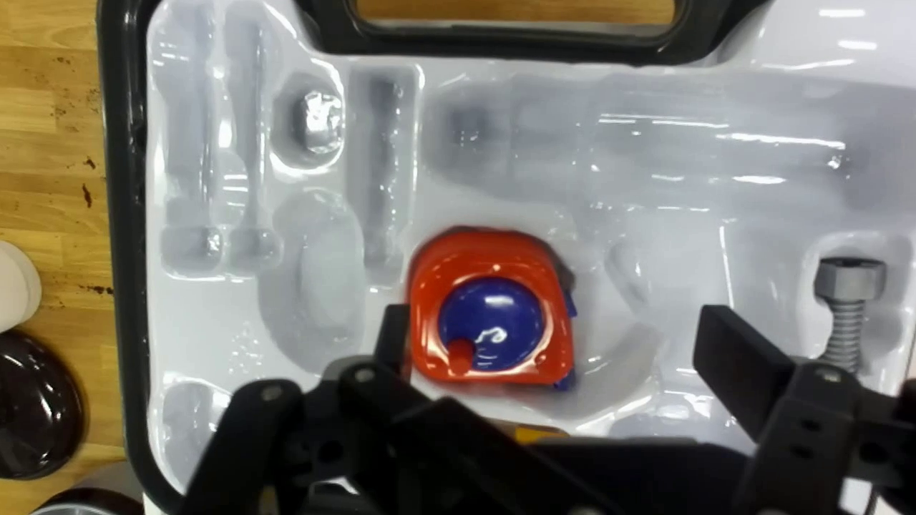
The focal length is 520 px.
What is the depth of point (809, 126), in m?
0.171
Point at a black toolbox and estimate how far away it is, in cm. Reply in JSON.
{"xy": [118, 251], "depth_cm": 20.3}
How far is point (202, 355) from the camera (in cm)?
20.4
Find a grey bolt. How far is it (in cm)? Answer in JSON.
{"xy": [849, 307], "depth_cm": 16.7}
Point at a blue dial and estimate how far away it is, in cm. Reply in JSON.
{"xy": [490, 307], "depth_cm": 17.2}
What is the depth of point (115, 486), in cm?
37.8
